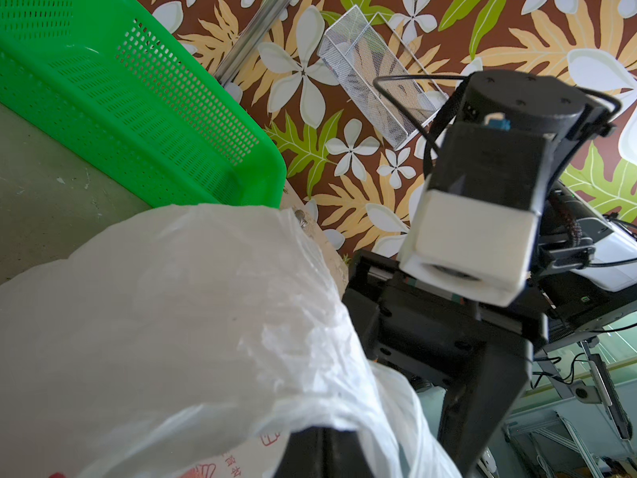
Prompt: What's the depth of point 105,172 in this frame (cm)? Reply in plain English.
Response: From the lens, point 105,172 is about 33.3 cm away.

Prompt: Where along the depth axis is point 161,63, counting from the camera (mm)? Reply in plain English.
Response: Point 161,63 appears at a camera distance of 446 mm.

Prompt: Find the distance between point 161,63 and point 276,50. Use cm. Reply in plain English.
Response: Point 161,63 and point 276,50 sit about 37.5 cm from each other.

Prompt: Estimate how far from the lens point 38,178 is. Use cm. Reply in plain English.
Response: Looking through the camera, point 38,178 is about 28.4 cm away.

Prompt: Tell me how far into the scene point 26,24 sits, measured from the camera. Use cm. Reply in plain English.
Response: Point 26,24 is at a depth of 32.0 cm.

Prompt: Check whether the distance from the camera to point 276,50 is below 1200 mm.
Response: yes

